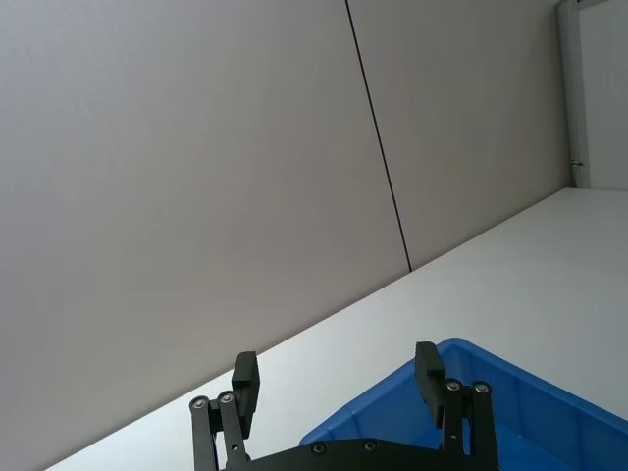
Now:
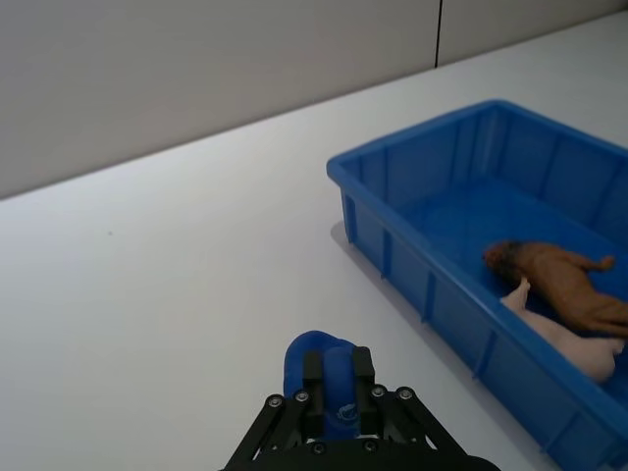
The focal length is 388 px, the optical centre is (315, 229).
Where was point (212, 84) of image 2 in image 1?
[203, 338]
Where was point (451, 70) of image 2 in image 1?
[424, 271]
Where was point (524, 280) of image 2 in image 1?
out of view
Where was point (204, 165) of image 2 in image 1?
hidden
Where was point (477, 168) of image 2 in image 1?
hidden
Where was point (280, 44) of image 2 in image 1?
[261, 290]
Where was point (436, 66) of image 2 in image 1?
[410, 269]
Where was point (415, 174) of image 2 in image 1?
[391, 429]
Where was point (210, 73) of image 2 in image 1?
[201, 329]
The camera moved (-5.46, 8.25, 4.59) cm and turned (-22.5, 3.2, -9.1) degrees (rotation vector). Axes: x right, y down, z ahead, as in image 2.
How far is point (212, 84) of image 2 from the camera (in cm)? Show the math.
Same point in image 1: (203, 338)
Lens distortion: small
Without the rotation = (203, 338) rotated by (22.5, -3.2, 9.1) degrees = (178, 163)
Disparity in y = 163 - 84 = 79 px
Pixels from centre = 163 - 229 = -66 px
Depth = (focal length * move down - pixels from centre * move ahead) / disparity = (388 * 8.25 - (-66) * 4.59) / 79 = (3201 - (-302.94)) / 79 = 3503.94 / 79 = 44.4 cm
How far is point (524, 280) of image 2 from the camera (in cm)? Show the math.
Same point in image 1: out of view, so can't triangulate
Depth ≈ 23.8 cm
